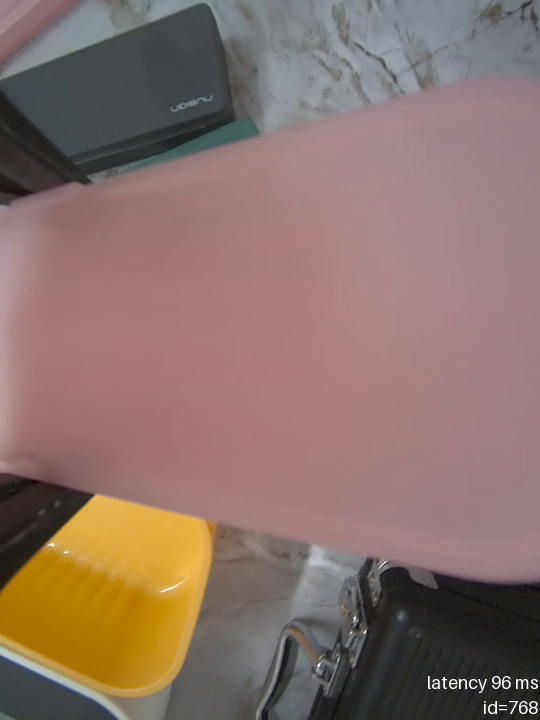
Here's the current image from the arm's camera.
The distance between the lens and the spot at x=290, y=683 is 10.5 inches.
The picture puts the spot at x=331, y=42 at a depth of 7.3 inches.
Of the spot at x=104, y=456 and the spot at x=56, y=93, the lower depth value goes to the spot at x=104, y=456.
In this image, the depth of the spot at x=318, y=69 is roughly 7.5 inches.
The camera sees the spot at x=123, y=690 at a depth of 8.2 inches.
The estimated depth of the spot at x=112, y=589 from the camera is 10.2 inches.
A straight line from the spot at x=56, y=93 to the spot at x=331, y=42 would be 7.1 inches long.
